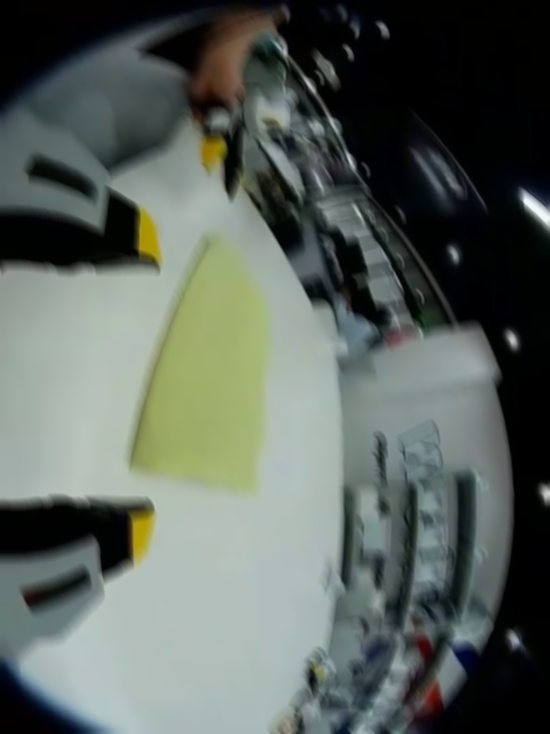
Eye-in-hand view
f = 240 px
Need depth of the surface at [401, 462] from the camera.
Roughly 220 cm.
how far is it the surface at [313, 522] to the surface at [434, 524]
Roughly 170 cm.
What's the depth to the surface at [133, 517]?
That's 8 cm.
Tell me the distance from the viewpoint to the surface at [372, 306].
214 cm from the camera.
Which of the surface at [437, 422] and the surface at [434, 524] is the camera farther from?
My answer is the surface at [437, 422].
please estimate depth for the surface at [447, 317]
Estimated at 294 cm.
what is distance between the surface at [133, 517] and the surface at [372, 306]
They're about 248 cm apart.
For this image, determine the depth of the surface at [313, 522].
Maybe 58 cm.
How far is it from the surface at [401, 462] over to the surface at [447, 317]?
approx 249 cm
